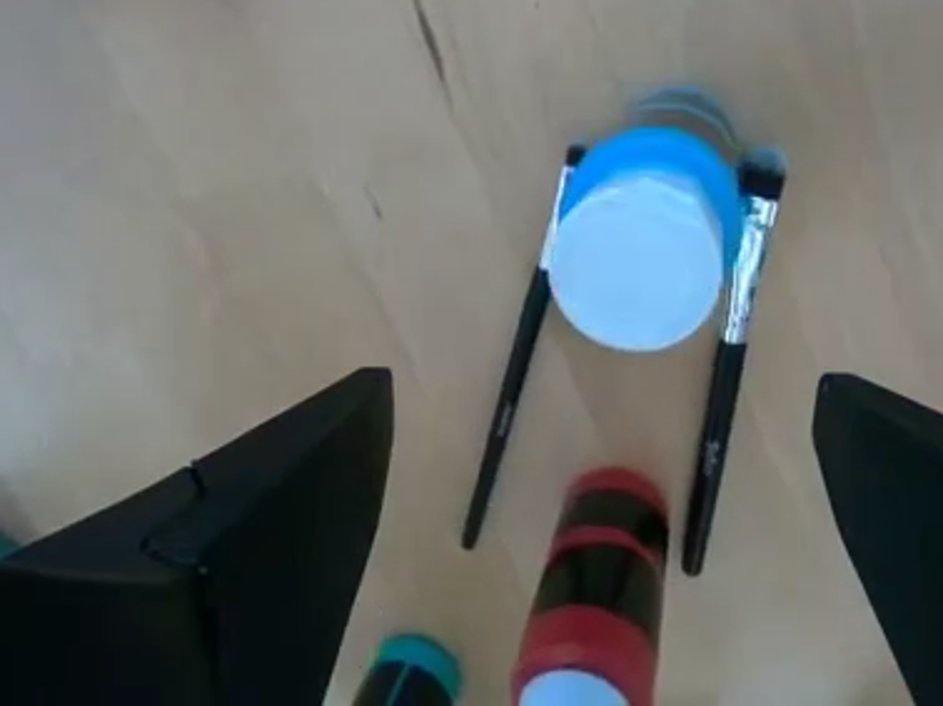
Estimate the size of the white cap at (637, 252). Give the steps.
Actual size ≈ 2.8 cm
Endpoints: (637, 173), (637, 350)
Size in the image = 350 − 173 = 177 px
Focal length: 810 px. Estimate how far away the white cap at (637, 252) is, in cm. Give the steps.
Distance = focal length × actual size ÷ size in the image = 810 × 2.8 ÷ 177 = 12.8 cm
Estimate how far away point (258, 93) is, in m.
0.24
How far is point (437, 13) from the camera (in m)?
0.22
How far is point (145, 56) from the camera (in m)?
0.24
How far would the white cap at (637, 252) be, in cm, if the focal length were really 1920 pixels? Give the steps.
Distance = focal length × actual size ÷ size in the image = 1920 × 2.8 ÷ 177 = 30.4 cm
